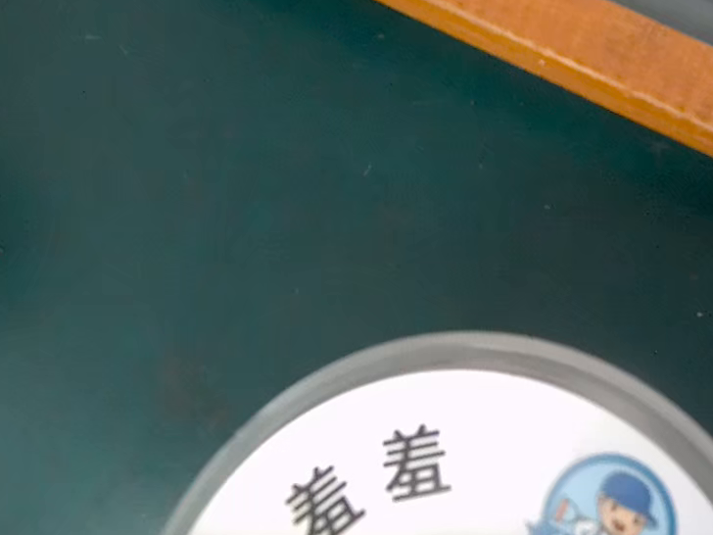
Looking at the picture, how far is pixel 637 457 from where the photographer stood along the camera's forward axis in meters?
0.074

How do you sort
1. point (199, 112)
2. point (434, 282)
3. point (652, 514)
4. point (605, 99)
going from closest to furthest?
point (652, 514) < point (605, 99) < point (434, 282) < point (199, 112)

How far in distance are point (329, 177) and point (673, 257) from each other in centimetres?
9.3

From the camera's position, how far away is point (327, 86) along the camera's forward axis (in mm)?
191

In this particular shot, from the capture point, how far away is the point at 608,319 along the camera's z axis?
0.161m

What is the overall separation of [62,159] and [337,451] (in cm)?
14.9

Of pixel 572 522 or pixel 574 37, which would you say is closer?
pixel 572 522

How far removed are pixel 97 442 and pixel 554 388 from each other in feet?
0.456

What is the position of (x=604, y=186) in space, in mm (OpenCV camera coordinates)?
(67, -20, 169)

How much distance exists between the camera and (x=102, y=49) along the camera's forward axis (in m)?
0.207

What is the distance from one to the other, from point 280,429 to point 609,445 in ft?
0.136

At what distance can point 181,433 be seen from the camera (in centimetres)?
17.7

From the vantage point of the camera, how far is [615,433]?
7.6cm

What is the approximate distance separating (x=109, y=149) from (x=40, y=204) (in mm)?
23

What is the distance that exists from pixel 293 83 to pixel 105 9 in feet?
0.194

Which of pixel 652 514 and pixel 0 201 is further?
pixel 0 201

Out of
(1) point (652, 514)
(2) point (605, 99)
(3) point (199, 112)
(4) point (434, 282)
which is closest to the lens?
(1) point (652, 514)

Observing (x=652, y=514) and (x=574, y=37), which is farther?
(x=574, y=37)

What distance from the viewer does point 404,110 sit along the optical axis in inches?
7.29

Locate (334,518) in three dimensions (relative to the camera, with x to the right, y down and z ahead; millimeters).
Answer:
(-2, 29, 79)

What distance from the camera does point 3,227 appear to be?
7.89 inches

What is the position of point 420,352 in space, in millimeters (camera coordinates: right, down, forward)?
(9, 11, 87)

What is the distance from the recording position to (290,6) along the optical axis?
19.9 centimetres
